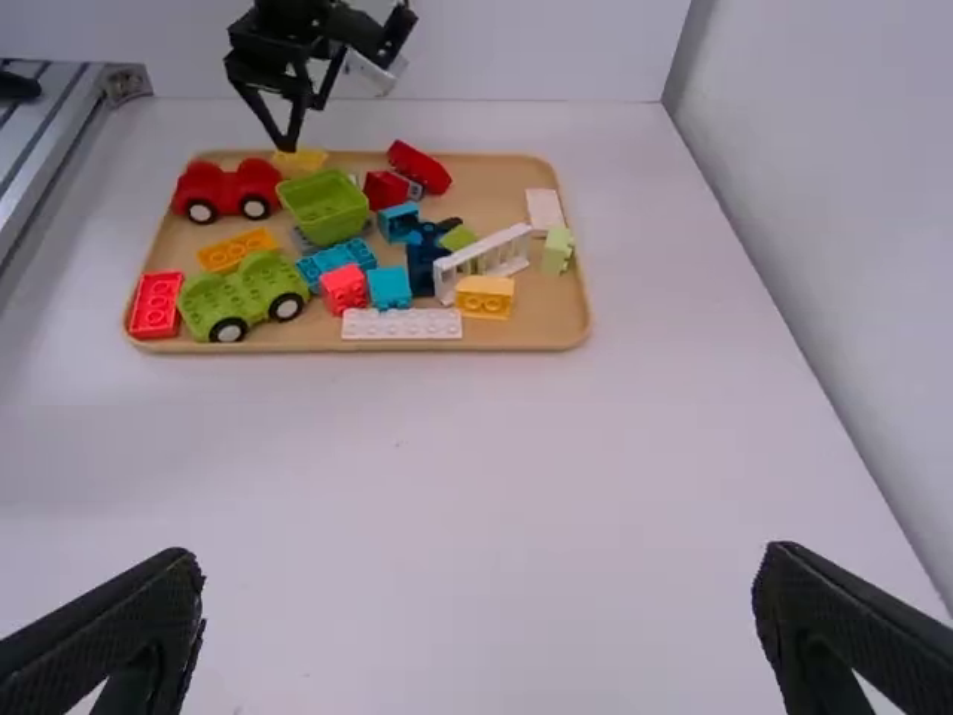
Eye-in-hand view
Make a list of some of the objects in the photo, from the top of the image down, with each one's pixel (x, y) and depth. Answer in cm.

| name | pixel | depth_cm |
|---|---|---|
| red toy brick | [408, 161] | 58.1 |
| red toy brick | [383, 189] | 55.8 |
| wooden tray | [487, 191] | 60.7 |
| red toy car | [204, 192] | 52.9 |
| white toy brick | [544, 206] | 58.1 |
| blue toy brick | [398, 224] | 53.1 |
| light green toy brick | [459, 237] | 51.3 |
| light green toy brick | [559, 246] | 51.7 |
| blue toy brick | [358, 248] | 50.6 |
| white toy brick | [504, 253] | 52.5 |
| yellow toy brick | [224, 256] | 48.9 |
| blue toy brick | [420, 259] | 49.2 |
| green toy car | [267, 285] | 47.0 |
| blue toy brick | [389, 288] | 47.5 |
| orange toy brick | [343, 288] | 46.6 |
| yellow toy brick | [486, 297] | 48.3 |
| red toy brick | [154, 313] | 45.9 |
| white toy brick | [358, 323] | 46.8 |

